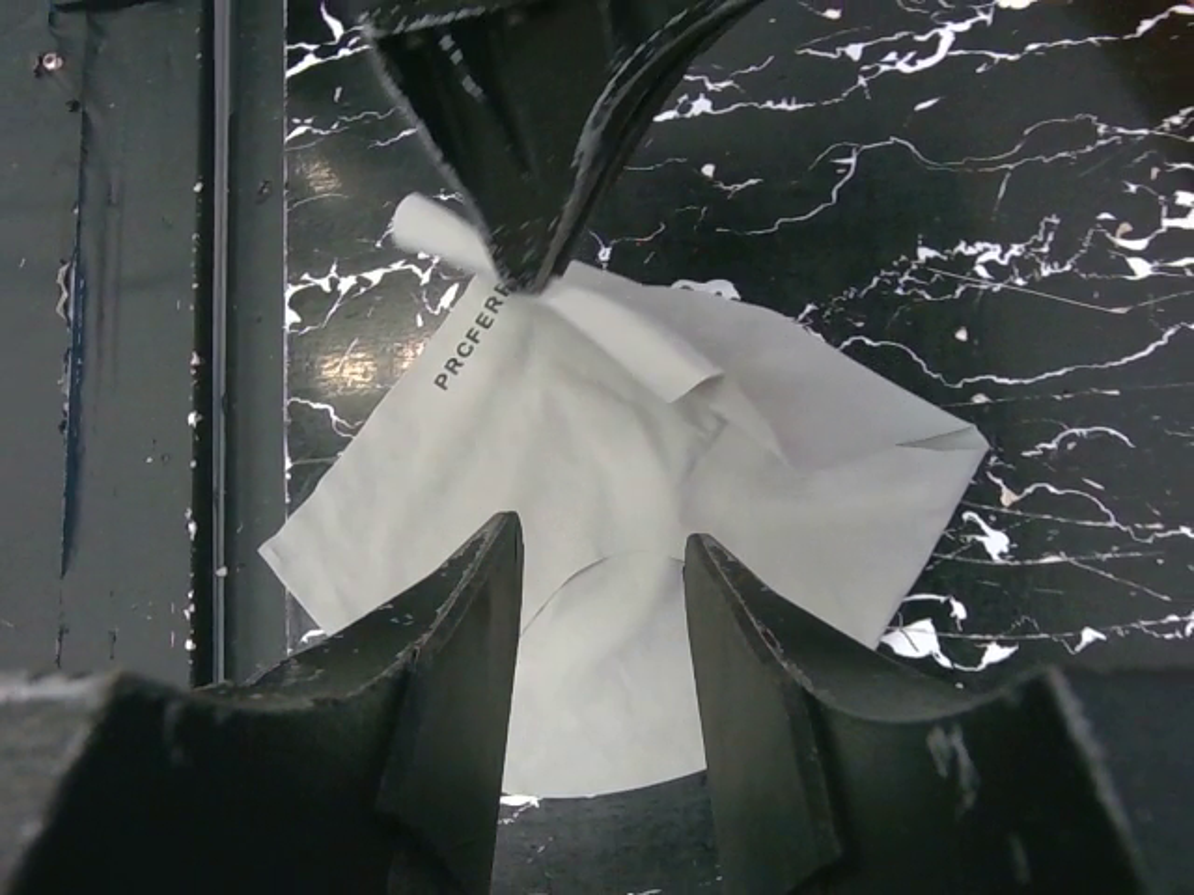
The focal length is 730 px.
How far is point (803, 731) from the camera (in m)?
0.062
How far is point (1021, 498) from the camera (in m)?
0.278
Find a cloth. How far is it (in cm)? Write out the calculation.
Position in the image: (610, 409)
Endpoints: (507, 788), (705, 293)
Span in pixels = √((705 − 507)² + (788 − 293)²) = 533 px
Physical span ≈ 21.5 cm
Depth = focal length × physical span / span in pixels = 730 × 21.5 / 533 = 29.4 cm
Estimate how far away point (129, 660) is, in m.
0.312
